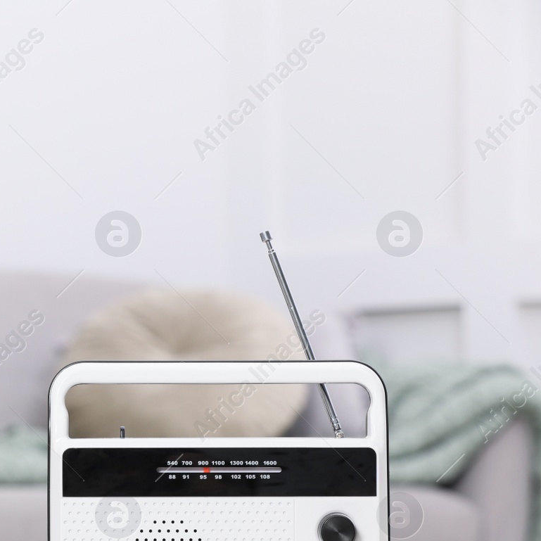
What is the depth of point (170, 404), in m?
4.086
